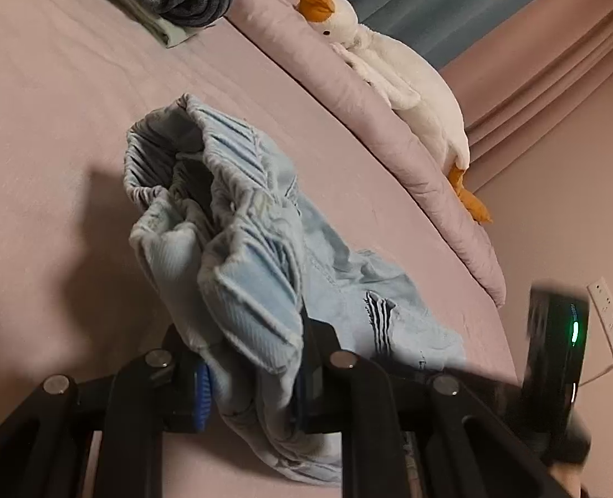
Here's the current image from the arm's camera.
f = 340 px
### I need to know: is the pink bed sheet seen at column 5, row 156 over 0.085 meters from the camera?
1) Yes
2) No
1) Yes

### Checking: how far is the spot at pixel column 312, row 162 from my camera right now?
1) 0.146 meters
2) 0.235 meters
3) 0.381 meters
3) 0.381 meters

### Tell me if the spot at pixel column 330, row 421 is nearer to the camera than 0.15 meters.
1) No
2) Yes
2) Yes

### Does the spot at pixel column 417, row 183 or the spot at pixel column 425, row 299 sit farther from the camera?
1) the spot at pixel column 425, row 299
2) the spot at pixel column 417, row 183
2) the spot at pixel column 417, row 183

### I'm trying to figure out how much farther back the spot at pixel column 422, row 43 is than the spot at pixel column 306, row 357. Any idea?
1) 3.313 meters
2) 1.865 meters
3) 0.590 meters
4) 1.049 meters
4) 1.049 meters

